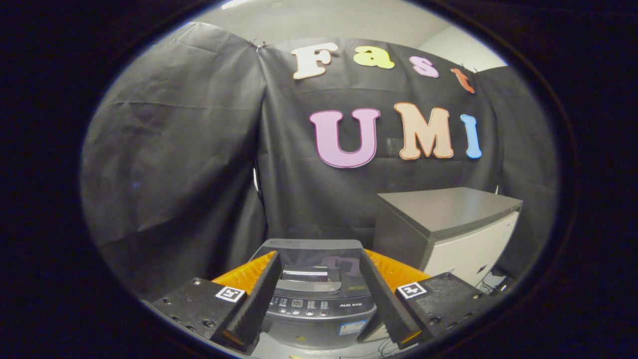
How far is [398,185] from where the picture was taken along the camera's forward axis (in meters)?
0.58

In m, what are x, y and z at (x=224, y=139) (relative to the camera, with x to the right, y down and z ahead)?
(-0.320, -0.172, 0.443)

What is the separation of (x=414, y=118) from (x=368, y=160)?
30.8 centimetres

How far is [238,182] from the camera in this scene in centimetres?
52.7

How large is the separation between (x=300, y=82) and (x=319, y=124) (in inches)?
9.92

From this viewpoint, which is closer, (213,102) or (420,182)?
(213,102)

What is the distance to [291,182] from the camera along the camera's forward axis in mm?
591

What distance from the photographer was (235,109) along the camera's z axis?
1.550 ft

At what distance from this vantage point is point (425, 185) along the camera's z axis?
57.3 centimetres

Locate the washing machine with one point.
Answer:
(319, 311)

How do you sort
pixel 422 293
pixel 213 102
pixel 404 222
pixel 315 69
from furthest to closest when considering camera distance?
pixel 315 69 → pixel 213 102 → pixel 404 222 → pixel 422 293

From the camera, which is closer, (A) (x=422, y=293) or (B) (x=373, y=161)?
(A) (x=422, y=293)

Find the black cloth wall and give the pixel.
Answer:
(174,159)

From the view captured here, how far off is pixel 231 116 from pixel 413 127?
69.8 centimetres

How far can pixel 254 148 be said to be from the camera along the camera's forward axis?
591 mm

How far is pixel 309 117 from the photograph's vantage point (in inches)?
22.15

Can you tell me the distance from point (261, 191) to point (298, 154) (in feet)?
0.73

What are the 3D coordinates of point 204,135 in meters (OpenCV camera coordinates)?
(-0.350, -0.173, 0.370)

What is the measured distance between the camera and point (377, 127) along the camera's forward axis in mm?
559
